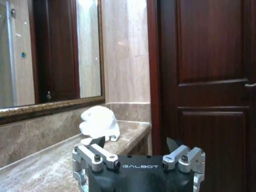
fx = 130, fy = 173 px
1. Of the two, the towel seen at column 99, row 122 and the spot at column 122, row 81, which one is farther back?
The spot at column 122, row 81.
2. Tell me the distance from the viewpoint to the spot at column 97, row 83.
Approx. 1210 millimeters.
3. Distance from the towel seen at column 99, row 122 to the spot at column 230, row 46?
Approx. 926 millimeters.
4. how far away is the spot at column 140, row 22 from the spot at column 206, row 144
Approx. 854 millimeters.
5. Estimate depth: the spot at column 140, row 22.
Approx. 1038 millimeters.
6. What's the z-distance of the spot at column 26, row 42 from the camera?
Approx. 1596 millimeters.
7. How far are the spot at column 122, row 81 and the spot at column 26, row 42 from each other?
Approx. 1361 millimeters.
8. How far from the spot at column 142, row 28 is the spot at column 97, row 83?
Approx. 534 millimeters.
